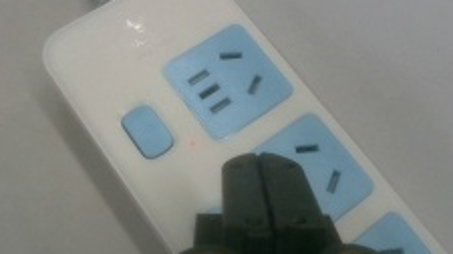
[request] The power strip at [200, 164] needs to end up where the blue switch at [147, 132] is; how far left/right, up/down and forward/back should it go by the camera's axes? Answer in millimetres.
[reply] 17 to the left, 10 up and 2 forward
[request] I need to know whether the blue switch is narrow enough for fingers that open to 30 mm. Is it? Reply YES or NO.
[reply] YES.
